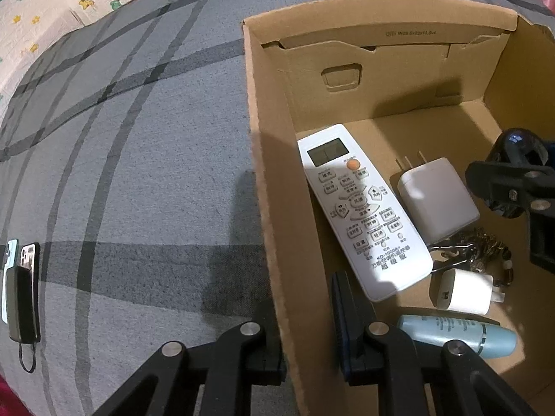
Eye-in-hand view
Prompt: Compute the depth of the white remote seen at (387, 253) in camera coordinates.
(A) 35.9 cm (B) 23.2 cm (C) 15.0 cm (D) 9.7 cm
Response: (C) 15.0 cm

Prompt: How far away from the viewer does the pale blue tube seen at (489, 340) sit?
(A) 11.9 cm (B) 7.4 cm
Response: (A) 11.9 cm

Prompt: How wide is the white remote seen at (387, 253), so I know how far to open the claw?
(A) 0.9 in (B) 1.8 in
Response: (B) 1.8 in

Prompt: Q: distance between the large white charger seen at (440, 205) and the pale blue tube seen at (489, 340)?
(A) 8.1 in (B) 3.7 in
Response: (B) 3.7 in

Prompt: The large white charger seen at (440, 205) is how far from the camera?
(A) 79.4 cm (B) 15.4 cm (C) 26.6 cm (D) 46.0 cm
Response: (B) 15.4 cm

